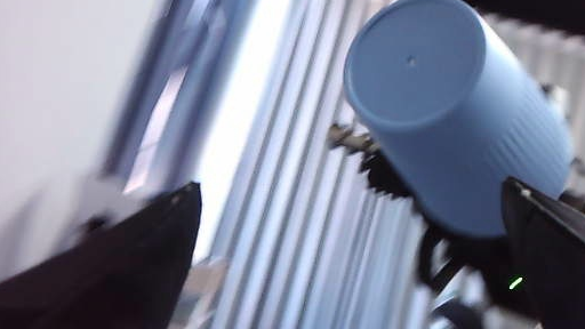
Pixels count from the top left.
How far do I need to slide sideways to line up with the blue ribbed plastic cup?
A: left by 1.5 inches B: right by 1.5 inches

B

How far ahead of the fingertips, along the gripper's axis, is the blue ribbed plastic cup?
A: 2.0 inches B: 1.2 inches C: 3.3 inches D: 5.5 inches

C

